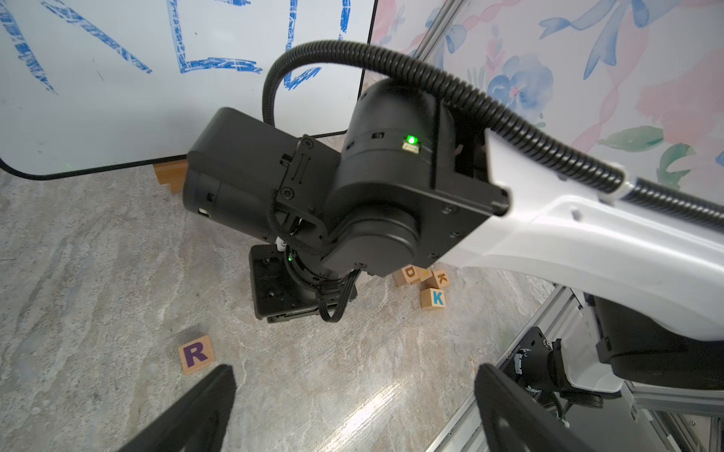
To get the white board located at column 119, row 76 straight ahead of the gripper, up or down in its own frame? Up
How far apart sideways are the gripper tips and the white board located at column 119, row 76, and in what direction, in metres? Left: 0.229 metres
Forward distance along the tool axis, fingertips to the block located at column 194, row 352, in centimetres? 12.7 centimetres
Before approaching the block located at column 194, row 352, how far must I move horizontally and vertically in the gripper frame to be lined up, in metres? Left: 0.175 metres; down: 0.146 metres
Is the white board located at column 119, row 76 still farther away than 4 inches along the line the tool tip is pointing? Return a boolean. True
